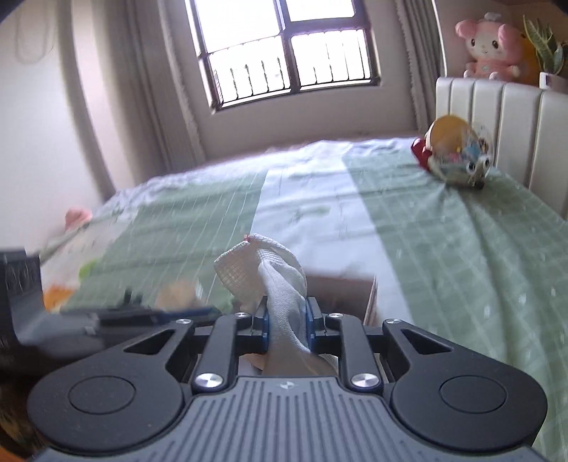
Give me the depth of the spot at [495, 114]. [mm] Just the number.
612

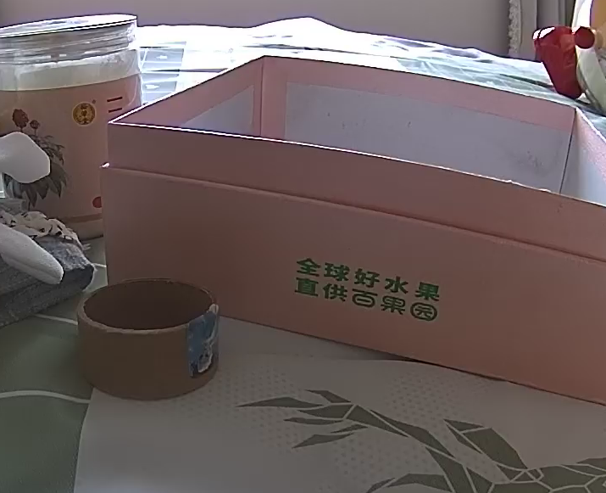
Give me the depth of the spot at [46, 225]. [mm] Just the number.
229

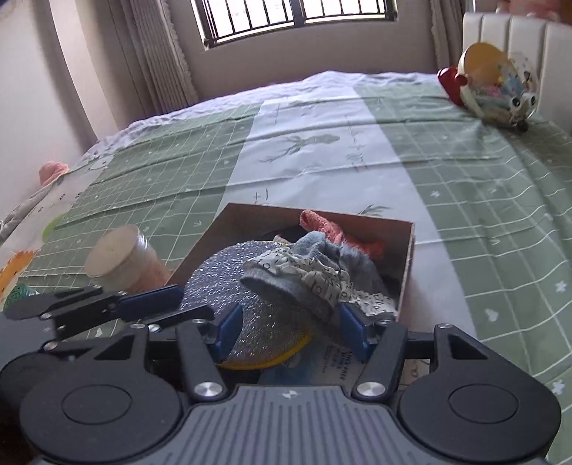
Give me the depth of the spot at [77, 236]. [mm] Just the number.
470

